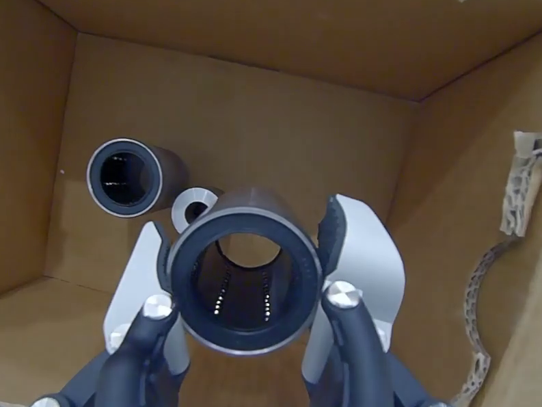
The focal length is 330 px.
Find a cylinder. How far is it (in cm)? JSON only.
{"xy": [132, 178], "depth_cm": 23.7}
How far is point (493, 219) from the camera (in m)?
0.135
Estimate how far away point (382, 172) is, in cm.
26.2
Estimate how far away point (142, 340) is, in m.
0.082
